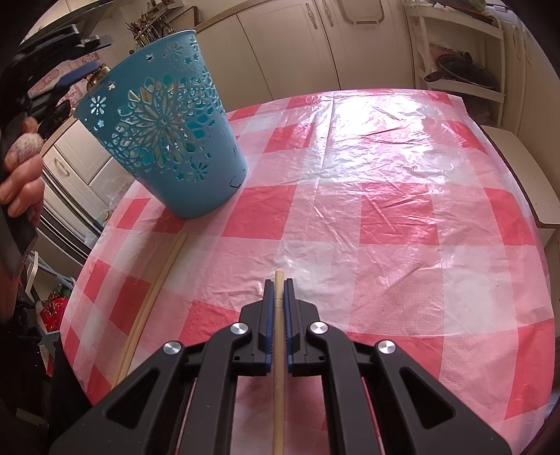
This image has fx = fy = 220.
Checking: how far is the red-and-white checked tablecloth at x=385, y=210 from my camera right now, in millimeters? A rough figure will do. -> 140 mm
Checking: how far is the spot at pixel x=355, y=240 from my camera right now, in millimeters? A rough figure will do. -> 135 mm
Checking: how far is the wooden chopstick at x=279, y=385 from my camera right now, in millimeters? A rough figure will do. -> 95 mm
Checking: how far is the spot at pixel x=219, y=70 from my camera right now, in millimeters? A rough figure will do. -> 903 mm
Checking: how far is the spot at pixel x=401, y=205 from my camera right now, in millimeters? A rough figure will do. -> 137 mm
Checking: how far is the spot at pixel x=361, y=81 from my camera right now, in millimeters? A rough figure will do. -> 765 mm
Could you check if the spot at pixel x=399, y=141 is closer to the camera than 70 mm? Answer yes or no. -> no
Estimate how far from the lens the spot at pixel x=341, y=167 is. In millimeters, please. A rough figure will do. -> 180 mm
